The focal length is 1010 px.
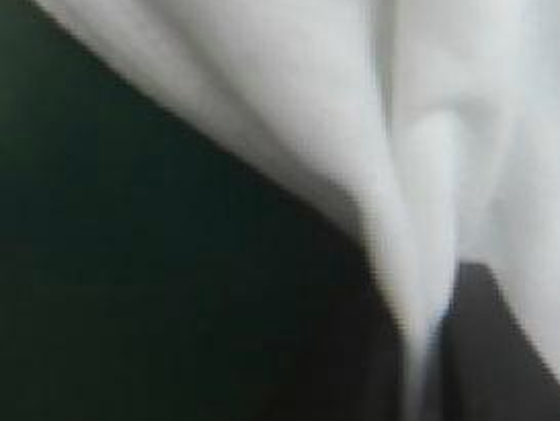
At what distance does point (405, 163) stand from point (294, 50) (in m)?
0.018

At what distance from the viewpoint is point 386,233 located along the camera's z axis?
4.41 inches

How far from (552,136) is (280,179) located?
0.032 meters

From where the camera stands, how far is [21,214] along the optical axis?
0.118 metres

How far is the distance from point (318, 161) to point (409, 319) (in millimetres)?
20

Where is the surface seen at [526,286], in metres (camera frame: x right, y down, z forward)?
(0.029, 0.009, 0.120)

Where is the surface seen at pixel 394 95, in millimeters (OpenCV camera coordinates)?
(13, -13, 111)

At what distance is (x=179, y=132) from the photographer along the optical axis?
0.114 meters

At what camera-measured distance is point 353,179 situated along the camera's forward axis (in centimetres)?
11.1

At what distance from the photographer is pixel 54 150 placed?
0.115 m

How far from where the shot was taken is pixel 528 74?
112mm

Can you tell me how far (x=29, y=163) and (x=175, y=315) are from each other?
0.079 ft

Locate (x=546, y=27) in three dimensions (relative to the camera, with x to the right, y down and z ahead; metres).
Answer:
(0.030, -0.020, 0.110)

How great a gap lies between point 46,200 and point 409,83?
0.042 meters

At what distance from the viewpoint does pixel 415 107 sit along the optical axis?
11.1cm

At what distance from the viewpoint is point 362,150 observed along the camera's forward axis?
11.0cm

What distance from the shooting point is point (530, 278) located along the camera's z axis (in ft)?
0.392

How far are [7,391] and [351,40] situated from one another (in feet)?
0.187
